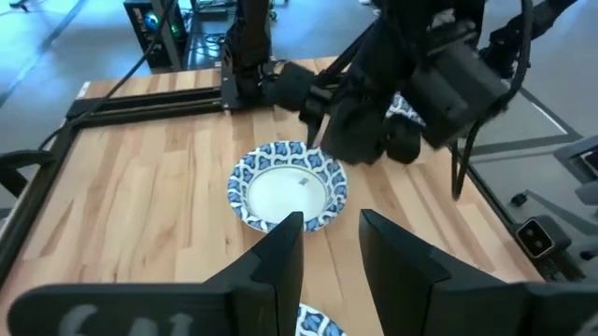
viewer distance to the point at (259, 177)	51.2 cm
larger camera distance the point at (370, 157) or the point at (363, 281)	the point at (363, 281)
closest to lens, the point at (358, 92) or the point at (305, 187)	the point at (358, 92)
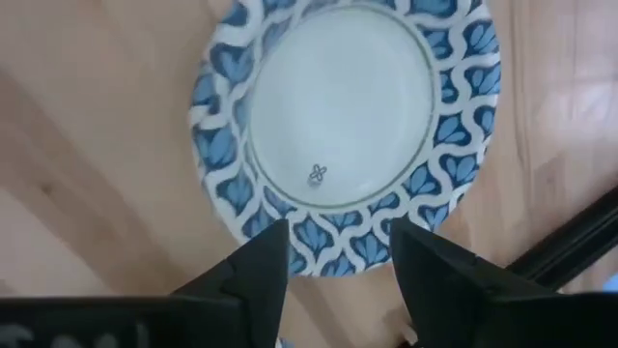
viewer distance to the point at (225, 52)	12.5 cm
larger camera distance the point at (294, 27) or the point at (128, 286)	the point at (128, 286)
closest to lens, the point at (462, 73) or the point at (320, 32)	the point at (320, 32)
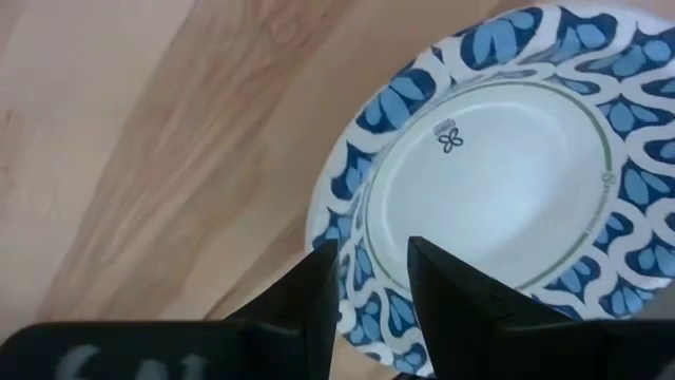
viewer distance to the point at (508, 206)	17.7 cm
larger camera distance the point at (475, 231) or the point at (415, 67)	the point at (475, 231)
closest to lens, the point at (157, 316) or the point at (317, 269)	the point at (317, 269)
